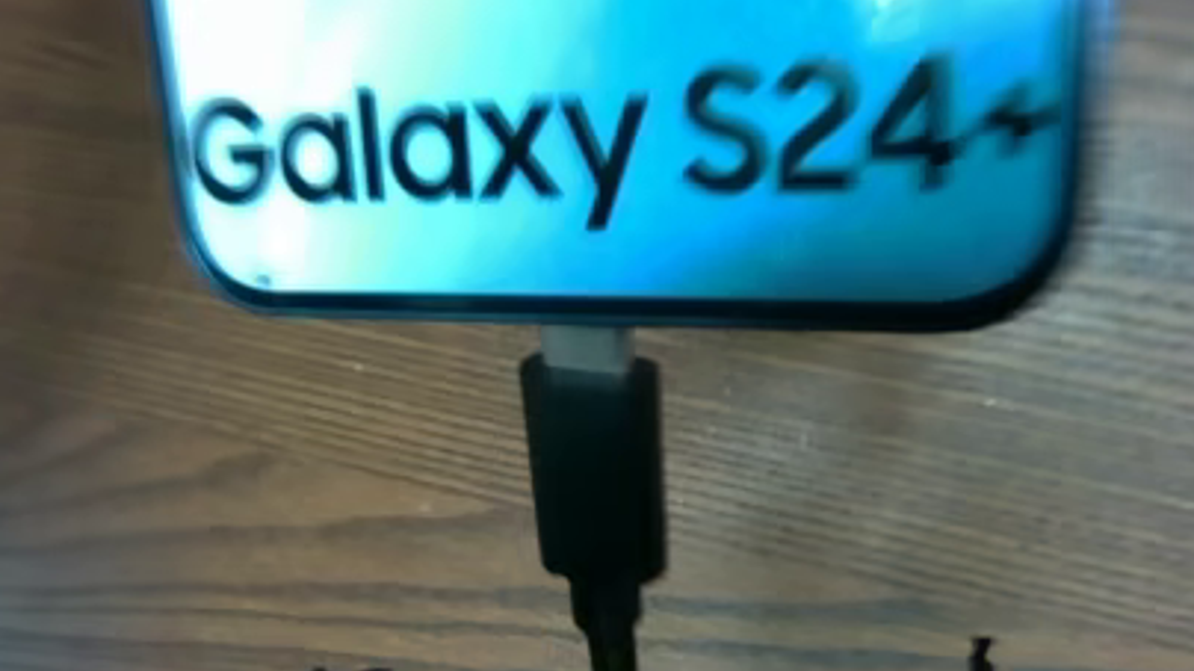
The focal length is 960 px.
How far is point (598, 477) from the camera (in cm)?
8.8
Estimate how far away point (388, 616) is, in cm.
25.5
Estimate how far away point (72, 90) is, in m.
0.288
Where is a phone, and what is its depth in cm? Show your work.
Pixel: (654, 87)
Edges: (161, 91), (1089, 91)
Apparent size = 1089 - 161 = 928 px
True size ≈ 7.5 cm
Depth = focal length * true size / apparent size = 960 * 7.5 / 928 = 7.8 cm
